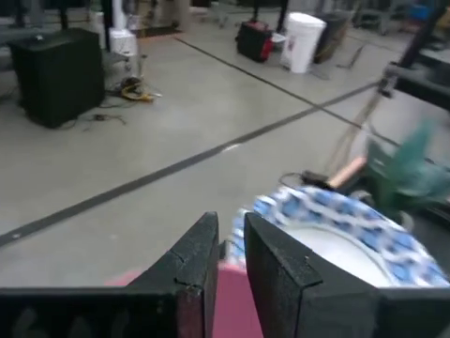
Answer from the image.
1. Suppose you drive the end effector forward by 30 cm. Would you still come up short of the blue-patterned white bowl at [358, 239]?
No
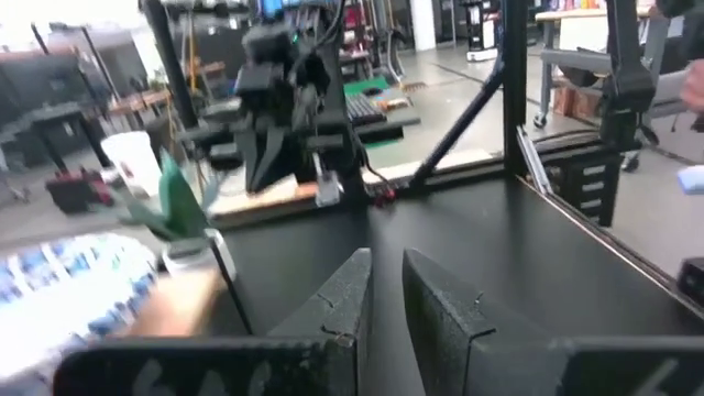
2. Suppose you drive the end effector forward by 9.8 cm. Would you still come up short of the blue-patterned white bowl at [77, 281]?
Yes
